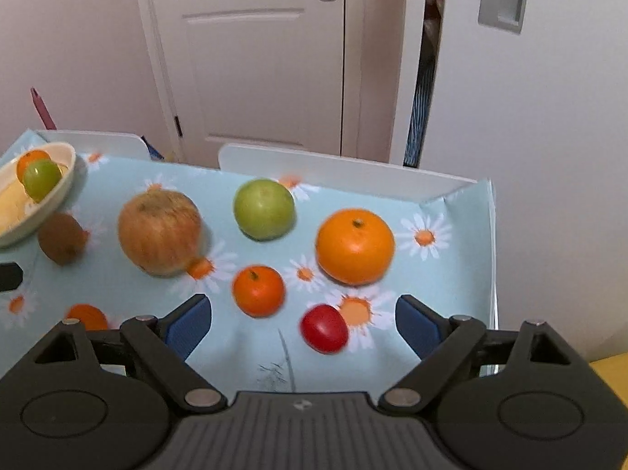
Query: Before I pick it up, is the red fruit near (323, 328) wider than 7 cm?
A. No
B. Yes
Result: A
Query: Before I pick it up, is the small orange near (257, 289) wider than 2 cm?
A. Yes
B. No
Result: A
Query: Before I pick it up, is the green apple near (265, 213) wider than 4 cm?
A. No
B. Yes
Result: B
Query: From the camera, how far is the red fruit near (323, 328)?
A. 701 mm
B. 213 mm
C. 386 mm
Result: B
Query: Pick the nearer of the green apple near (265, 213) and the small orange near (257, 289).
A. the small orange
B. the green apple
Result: A
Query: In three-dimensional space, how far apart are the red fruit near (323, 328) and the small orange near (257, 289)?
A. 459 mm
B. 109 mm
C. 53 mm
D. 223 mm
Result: C
